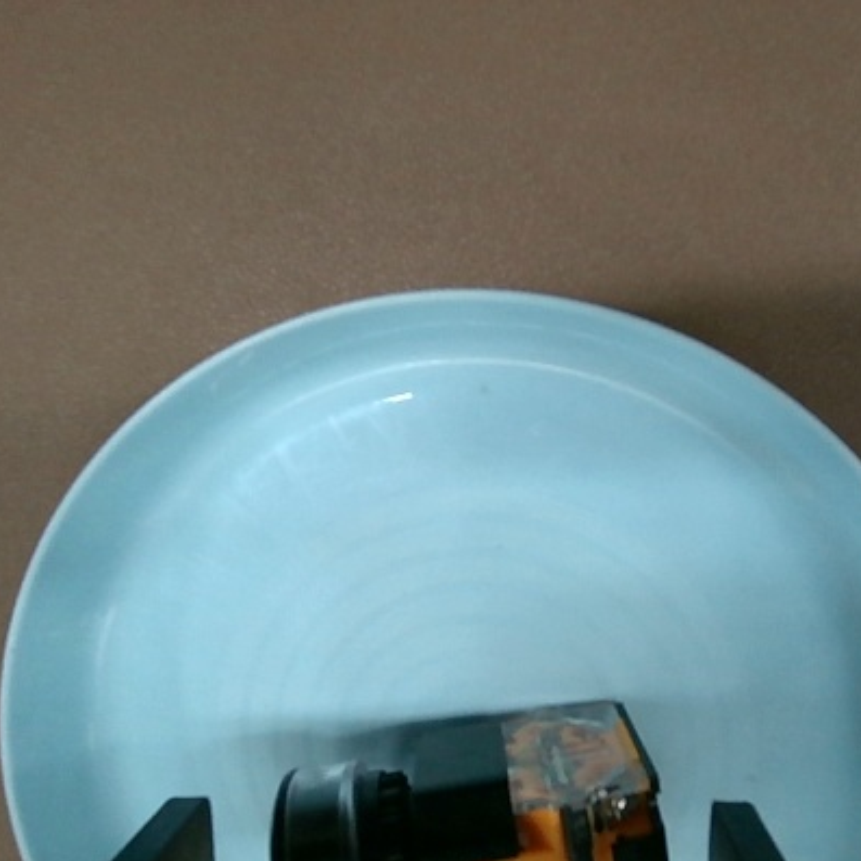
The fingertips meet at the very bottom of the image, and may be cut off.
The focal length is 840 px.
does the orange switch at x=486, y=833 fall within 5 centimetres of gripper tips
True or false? True
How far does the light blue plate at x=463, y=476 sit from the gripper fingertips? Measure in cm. 7.3
